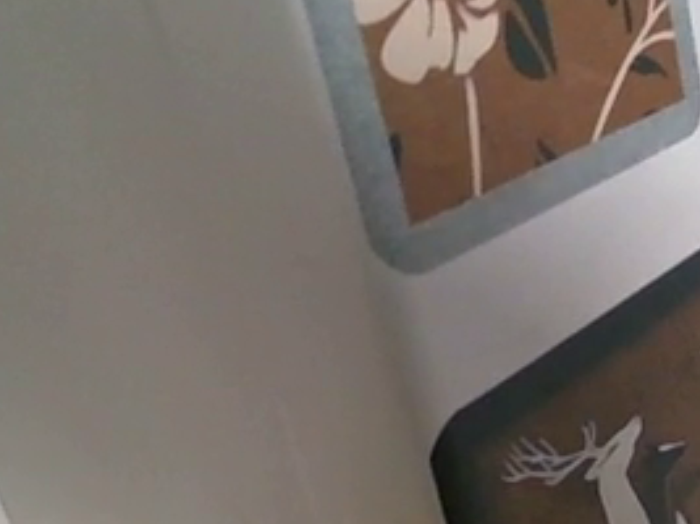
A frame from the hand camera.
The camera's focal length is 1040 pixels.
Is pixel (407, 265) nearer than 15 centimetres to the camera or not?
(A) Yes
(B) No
(A)
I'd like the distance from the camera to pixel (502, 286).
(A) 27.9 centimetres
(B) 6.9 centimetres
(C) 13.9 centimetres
(B)
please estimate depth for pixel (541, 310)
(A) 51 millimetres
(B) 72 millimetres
(B)
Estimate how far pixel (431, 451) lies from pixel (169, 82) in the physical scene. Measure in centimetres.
2.8 centimetres
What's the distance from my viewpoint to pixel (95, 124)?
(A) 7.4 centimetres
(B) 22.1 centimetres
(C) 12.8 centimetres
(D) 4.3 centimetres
(A)
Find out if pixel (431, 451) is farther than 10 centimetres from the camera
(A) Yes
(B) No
(B)
